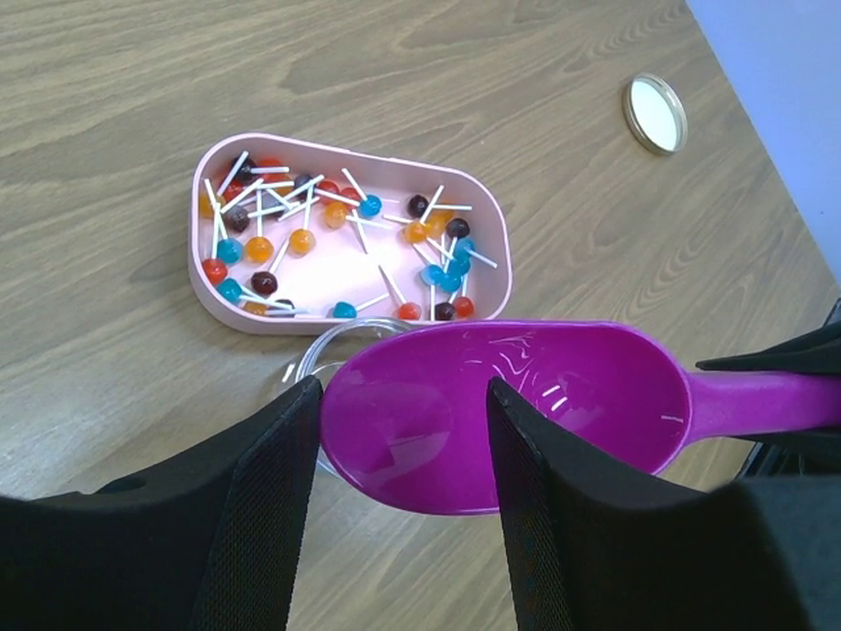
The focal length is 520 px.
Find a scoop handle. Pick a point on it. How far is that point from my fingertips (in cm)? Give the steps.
Where the fingertips would meet: pixel (401, 386), depth ~ 14.9 cm
Scoop handle: pixel (733, 404), depth ~ 18.0 cm
Ahead = object depth - fingertip depth = 18.0 - 14.9 = 3.1 cm
Right of the fingertips ~ 11.6 cm
Down from the fingertips ~ 1.0 cm
Straight-line distance = sqrt(ahead**2 + right**2 + down**2) = sqrt(3.1**2 + 11.6**2 + 1.0**2) = 12.0 cm
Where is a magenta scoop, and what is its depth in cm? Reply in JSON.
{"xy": [404, 423], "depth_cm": 15.6}
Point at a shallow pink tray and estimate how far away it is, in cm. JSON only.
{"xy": [337, 272], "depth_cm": 31.6}
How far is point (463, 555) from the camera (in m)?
0.322
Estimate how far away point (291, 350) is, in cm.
29.6
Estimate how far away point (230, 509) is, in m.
0.077
